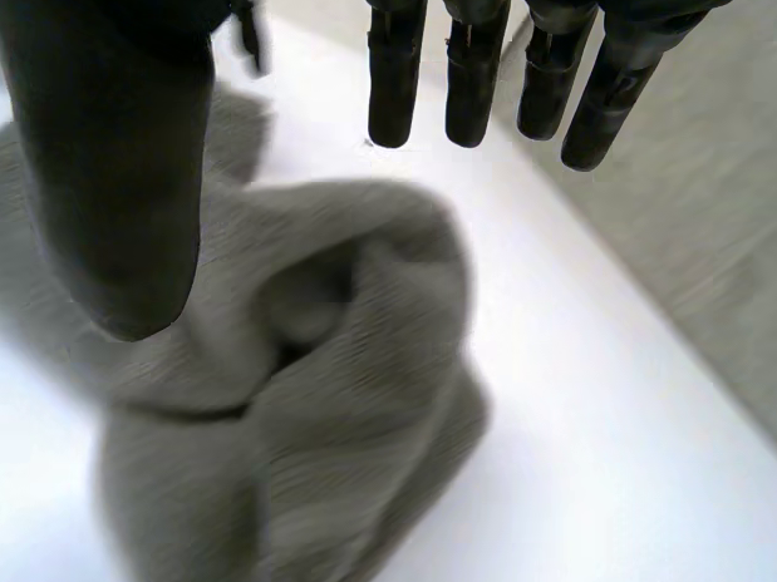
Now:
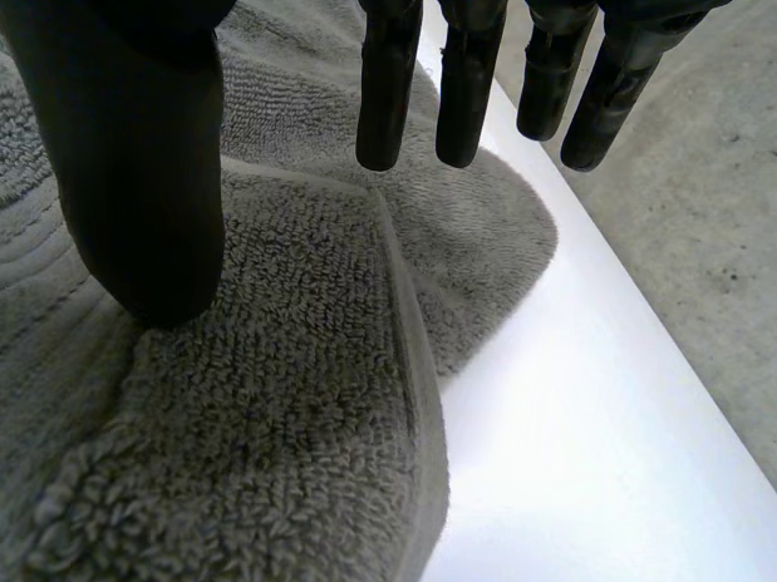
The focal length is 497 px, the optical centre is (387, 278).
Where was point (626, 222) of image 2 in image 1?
[739, 368]
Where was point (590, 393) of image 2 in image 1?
[728, 564]
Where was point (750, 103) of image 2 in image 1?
out of view
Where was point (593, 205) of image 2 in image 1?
[702, 350]
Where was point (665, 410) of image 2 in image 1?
out of view
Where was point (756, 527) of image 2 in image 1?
out of view
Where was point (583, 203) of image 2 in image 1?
[692, 348]
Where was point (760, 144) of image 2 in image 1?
out of view
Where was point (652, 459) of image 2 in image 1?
out of view
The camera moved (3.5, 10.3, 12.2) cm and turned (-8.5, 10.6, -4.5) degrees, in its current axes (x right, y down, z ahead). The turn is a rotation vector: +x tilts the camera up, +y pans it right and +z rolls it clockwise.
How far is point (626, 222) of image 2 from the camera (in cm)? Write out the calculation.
Same point in image 1: (739, 368)
Lens distortion: small
Without the rotation = (739, 368) rotated by (8.5, -10.6, 4.5) degrees = (607, 309)
Disparity in y = 309 − 222 = 87 px
Pixels from centre = 309 − 278 = 31 px
Depth = (focal length × move down − pixels from centre × move ahead) / disparity = (497 × 10.3 − 31 × 12.2) / 87 = (5119.1 − 378.2) / 87 = 4740.9 / 87 = 54.5 cm
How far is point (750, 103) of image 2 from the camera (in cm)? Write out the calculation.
Same point in image 1: out of view, so can't triangulate
Depth ≈ 46.6 cm
